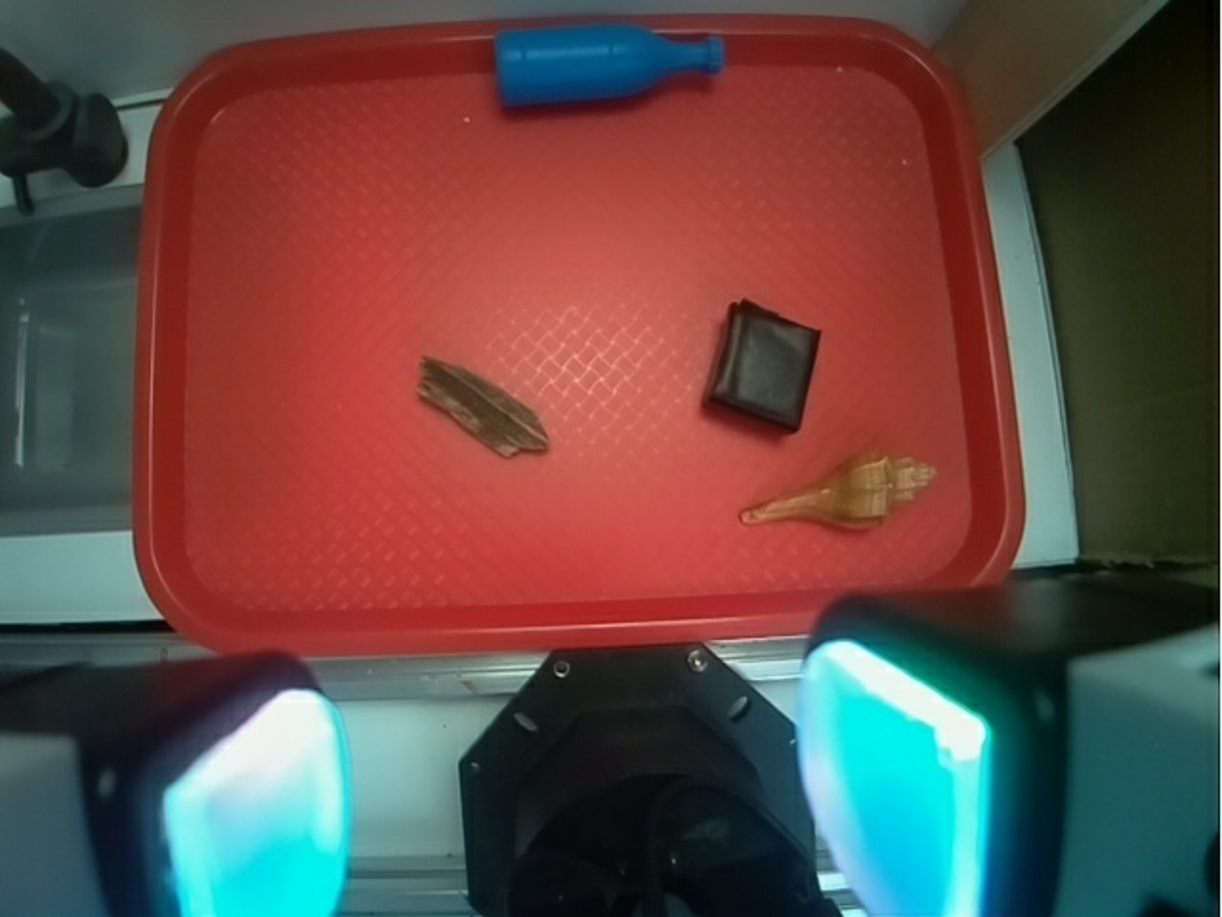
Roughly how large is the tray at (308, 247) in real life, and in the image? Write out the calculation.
True size ≈ 40.8 cm
Edge pixels: (137, 349), (1002, 319)
Size in the image = √((1002 - 137)² + (349 - 319)²) = 866 px
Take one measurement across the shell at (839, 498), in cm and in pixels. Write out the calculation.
True size ≈ 2.5 cm
Edge pixels: (829, 476), (854, 528)
Size in the image = √((854 - 829)² + (528 - 476)²) = 58 px
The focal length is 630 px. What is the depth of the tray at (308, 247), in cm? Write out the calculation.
Distance from the camera = focal length × true size / size in the image = 630 × 40.8 / 866 = 29.7 cm
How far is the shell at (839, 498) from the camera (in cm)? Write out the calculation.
Distance from the camera = focal length × true size / size in the image = 630 × 2.5 / 58 = 27.2 cm
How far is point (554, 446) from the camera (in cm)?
29.5
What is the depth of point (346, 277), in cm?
29.9
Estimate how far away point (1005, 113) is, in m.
0.275
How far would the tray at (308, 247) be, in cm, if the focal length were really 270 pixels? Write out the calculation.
Distance from the camera = focal length × true size / size in the image = 270 × 40.8 / 866 = 12.7 cm
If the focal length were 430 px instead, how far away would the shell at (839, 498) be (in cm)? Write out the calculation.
Distance from the camera = focal length × true size / size in the image = 430 × 2.5 / 58 = 18.5 cm
